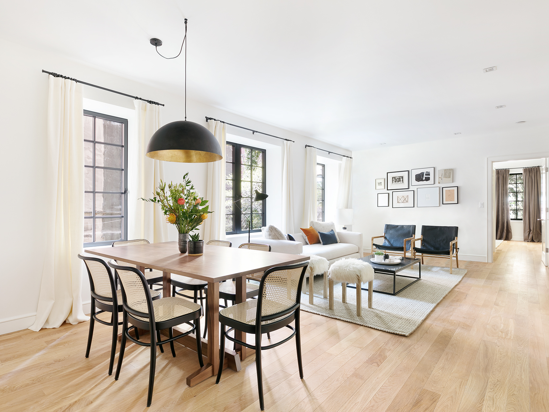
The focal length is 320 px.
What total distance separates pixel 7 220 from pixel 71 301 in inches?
37.9

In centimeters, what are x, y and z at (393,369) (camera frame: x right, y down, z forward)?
(85, 117, 226)

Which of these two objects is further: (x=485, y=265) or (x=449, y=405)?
(x=485, y=265)

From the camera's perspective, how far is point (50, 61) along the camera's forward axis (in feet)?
10.2

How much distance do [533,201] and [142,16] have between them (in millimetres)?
11909

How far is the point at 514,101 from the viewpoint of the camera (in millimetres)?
4401

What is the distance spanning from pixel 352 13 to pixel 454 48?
3.93 ft

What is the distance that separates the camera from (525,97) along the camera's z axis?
4245 mm

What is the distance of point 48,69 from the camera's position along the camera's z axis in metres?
3.11

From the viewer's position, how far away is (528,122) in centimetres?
553

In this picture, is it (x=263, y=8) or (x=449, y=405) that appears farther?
(x=263, y=8)

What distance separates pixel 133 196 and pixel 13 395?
2215 mm

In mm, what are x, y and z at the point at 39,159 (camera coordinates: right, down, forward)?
(-2303, -453, 3065)

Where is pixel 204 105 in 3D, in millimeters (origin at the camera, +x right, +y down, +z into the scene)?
(-1010, -1456, 4546)

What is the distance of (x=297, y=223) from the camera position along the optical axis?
245 inches

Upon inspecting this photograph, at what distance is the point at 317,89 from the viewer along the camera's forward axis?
3.97 metres

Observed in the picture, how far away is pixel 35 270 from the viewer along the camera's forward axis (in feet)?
9.97

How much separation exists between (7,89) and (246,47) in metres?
2.23

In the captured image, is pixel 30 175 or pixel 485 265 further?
pixel 485 265

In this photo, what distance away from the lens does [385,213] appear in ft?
25.5

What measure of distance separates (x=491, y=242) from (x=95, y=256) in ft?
23.2

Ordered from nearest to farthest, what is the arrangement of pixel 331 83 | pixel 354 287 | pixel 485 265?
pixel 331 83
pixel 354 287
pixel 485 265

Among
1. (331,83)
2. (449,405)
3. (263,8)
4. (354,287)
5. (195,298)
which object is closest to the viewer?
(449,405)
